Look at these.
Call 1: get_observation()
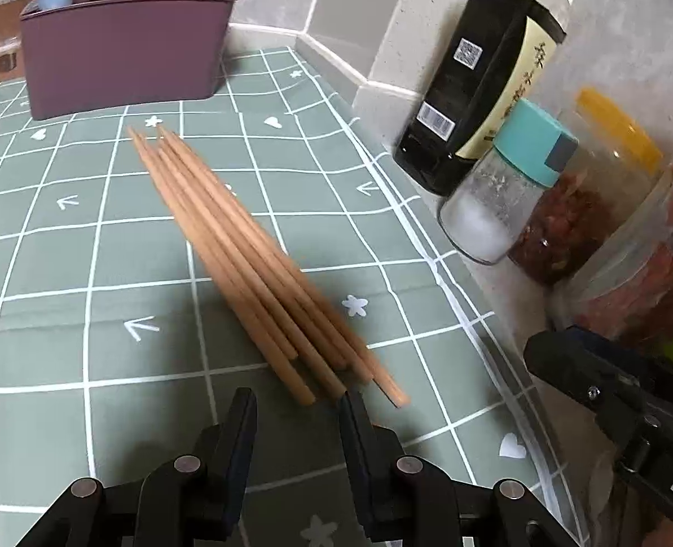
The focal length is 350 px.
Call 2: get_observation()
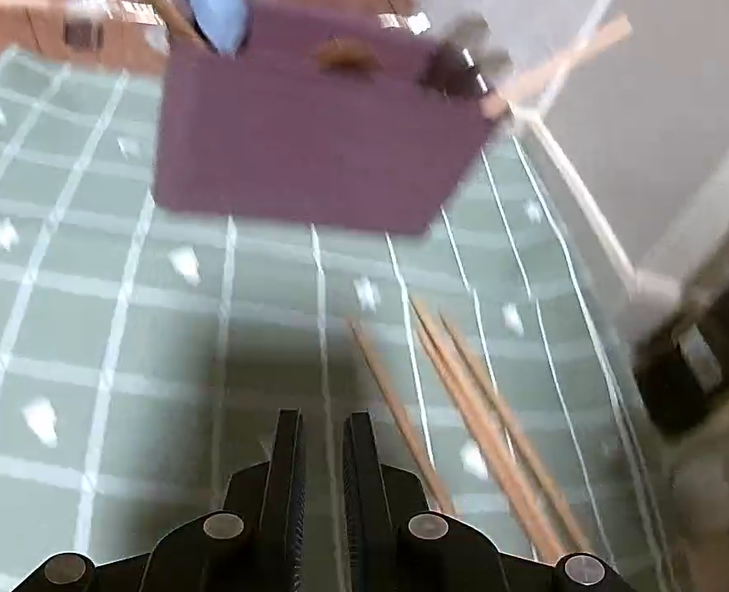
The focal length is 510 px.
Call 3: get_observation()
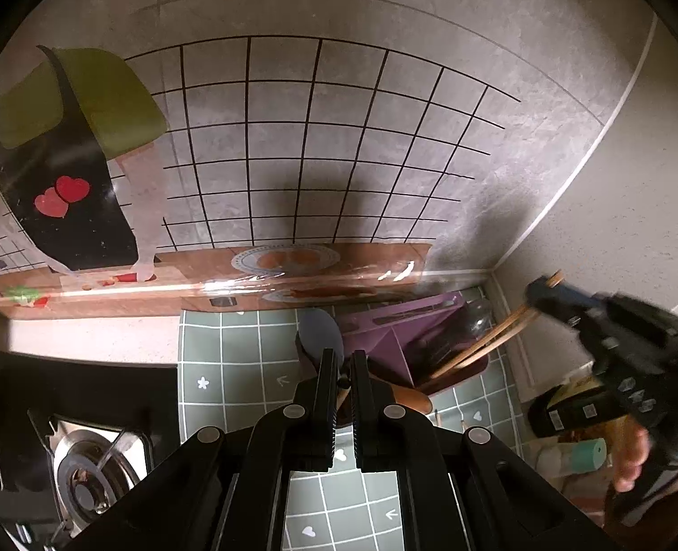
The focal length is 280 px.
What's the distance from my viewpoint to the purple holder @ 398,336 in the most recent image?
Approx. 29.4 cm.
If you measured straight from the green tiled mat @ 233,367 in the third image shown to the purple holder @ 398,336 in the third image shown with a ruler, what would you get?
Approx. 20.0 cm.
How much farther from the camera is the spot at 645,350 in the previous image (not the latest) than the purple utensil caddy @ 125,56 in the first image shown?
13.2 cm.
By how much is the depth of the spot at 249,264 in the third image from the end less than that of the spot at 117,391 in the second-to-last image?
3.0 cm.
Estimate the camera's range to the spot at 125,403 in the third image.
Approx. 24.2 cm.
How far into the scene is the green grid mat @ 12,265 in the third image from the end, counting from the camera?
Approx. 11.8 cm.
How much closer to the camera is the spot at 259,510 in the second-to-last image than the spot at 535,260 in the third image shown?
22.4 cm.
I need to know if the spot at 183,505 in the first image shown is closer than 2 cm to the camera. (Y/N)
N.
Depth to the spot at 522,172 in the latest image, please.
Approx. 22.5 cm.
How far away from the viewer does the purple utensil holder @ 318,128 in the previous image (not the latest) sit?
Approx. 24.9 cm.
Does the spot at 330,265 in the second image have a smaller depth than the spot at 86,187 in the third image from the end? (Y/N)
N.
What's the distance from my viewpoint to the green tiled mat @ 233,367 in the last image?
Approx. 30.4 cm.
